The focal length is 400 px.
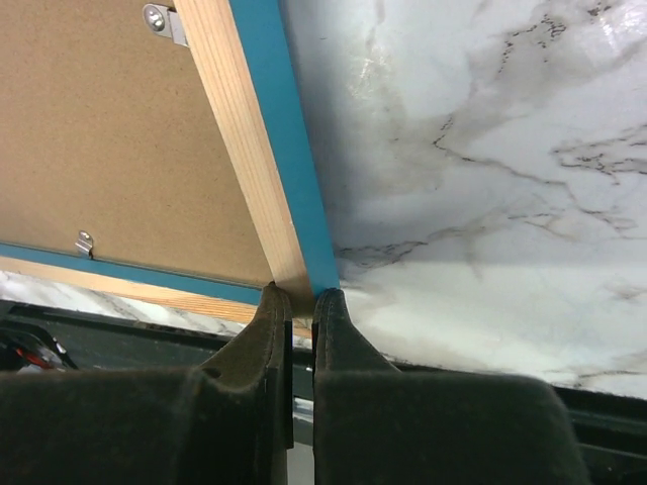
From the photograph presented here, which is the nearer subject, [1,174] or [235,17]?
[235,17]

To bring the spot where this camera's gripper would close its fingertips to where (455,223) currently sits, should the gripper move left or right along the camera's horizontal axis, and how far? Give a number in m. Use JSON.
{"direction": "right", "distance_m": 0.049}

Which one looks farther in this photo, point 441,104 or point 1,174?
point 1,174

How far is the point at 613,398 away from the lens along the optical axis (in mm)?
168

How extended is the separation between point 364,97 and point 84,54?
3.70 inches

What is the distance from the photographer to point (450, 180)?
12.2cm

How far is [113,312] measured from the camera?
296 mm

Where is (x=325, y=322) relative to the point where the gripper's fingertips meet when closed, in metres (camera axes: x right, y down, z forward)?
(0.006, 0.001, -0.045)

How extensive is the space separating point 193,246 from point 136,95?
63 mm

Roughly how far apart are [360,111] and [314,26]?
0.085 feet

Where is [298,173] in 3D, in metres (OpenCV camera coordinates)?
(-0.008, -0.021, 0.118)

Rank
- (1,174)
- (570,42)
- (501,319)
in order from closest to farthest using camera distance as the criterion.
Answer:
1. (570,42)
2. (501,319)
3. (1,174)

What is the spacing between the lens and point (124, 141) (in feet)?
0.48

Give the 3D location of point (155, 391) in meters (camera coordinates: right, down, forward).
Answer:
(-0.014, 0.012, 0.032)

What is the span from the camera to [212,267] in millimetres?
172

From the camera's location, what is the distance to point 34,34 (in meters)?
0.13

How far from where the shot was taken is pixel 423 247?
0.475 feet

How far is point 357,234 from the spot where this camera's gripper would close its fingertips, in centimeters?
3.0

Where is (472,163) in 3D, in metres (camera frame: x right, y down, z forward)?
(0.043, -0.024, 0.116)

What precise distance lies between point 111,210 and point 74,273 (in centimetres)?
6.0

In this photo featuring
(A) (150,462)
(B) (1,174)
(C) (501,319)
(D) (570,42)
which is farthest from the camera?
(B) (1,174)

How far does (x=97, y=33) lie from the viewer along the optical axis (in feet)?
0.40

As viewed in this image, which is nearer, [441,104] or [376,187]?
[441,104]

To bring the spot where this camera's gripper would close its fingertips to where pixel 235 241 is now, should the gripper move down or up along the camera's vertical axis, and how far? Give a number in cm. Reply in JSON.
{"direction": "up", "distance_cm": 2.1}

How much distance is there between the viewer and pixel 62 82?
0.461 feet

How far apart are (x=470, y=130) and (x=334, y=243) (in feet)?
0.23

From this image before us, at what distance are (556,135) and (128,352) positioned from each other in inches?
14.32
